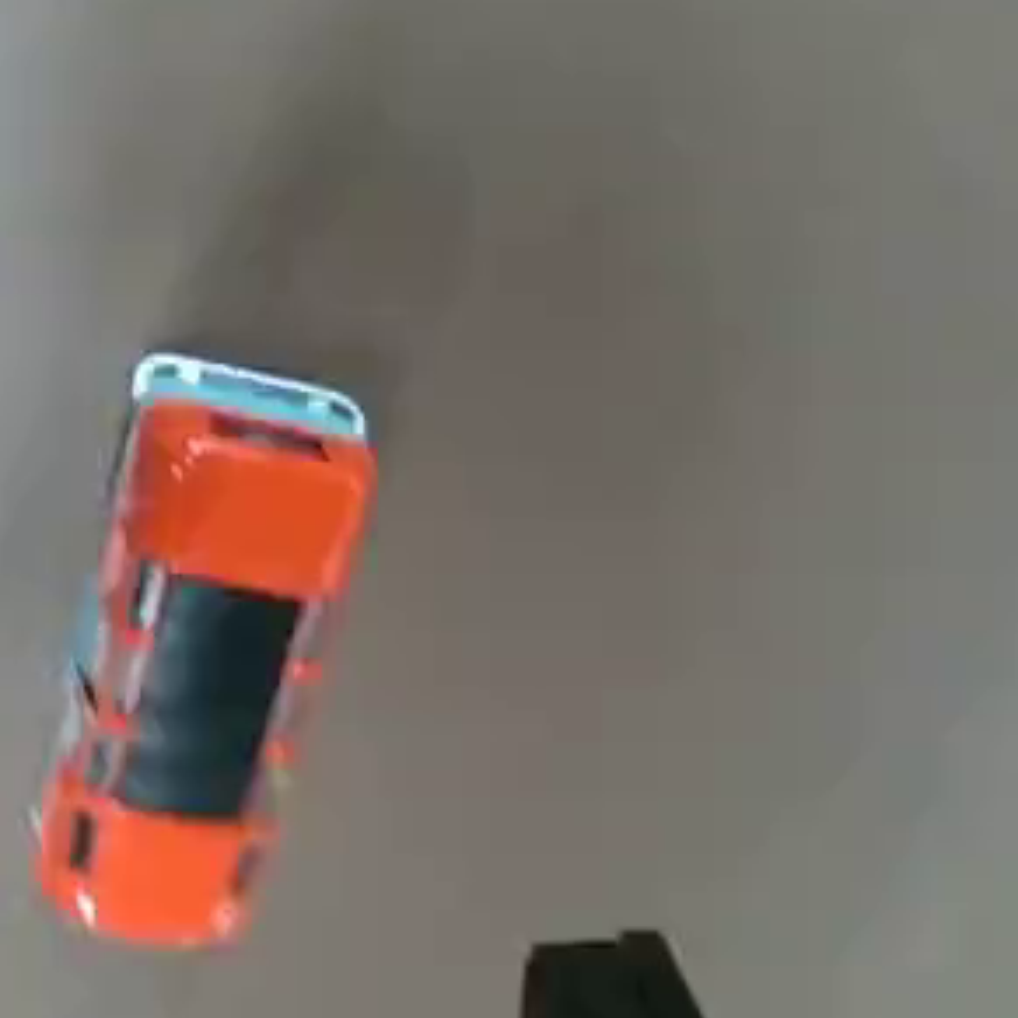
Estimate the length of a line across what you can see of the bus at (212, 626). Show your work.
Physical span ≈ 12.2 cm
Edges: (146, 942), (265, 374)
Apparent span = √((265 - 146)² + (942 - 374)²) = 580 px
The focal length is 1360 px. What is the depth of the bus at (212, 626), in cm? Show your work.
Distance = focal length · physical span / apparent span = 1360 · 12.2 / 580 = 28.6 cm
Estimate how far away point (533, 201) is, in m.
0.299
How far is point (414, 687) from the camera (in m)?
0.330
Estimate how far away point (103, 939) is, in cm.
33.7
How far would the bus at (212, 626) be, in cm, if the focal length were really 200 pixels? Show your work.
Distance = focal length · physical span / apparent span = 200 · 12.2 / 580 = 4.2 cm
